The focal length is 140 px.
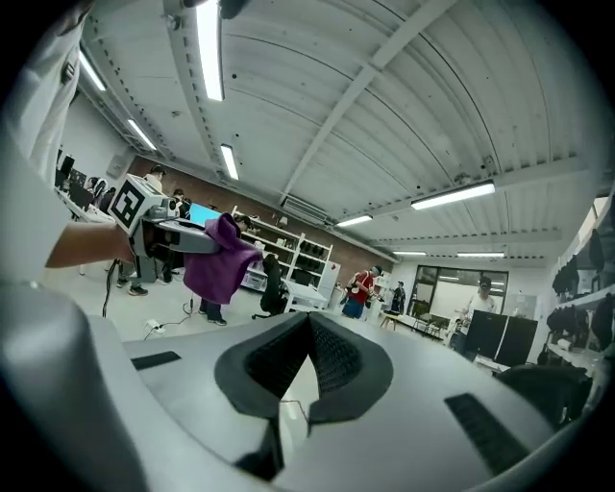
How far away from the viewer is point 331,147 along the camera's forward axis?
1.94m

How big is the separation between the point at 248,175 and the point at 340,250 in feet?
12.23

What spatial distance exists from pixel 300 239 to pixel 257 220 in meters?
1.29

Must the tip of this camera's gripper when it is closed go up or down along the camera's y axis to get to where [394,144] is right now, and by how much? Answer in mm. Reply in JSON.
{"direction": "up", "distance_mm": 1243}

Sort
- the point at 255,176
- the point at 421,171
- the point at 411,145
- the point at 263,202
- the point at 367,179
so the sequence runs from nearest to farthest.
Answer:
the point at 411,145 < the point at 421,171 < the point at 367,179 < the point at 255,176 < the point at 263,202

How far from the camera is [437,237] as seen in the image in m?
3.07

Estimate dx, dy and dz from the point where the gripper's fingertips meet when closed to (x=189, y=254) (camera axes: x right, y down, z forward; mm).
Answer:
(-186, -30, 91)

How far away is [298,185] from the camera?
3446mm

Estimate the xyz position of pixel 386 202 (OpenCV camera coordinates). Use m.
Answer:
(1.605, -0.780, 2.760)

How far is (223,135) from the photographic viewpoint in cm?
222.3

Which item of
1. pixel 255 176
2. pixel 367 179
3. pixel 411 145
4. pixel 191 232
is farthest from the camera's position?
pixel 255 176

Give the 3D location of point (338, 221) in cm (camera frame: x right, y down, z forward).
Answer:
(91.9, -57.5, 444.7)

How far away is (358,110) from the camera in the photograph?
123.7 centimetres

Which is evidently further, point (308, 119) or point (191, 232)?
point (308, 119)

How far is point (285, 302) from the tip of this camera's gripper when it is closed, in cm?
230.0

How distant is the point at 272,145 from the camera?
2.25 meters

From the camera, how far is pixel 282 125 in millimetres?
1754

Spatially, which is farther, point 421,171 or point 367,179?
point 367,179

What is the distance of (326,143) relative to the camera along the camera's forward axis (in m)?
1.89

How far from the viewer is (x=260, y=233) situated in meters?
4.09

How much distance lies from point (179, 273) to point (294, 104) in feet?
12.54

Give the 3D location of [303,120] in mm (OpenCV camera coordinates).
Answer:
(-77, -1555, 1586)

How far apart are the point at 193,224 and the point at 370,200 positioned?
3.21 m

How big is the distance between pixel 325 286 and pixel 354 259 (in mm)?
1563

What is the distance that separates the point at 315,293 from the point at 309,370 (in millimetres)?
1222

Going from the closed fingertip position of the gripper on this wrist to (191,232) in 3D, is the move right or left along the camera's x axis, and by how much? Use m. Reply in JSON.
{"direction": "left", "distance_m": 0.165}
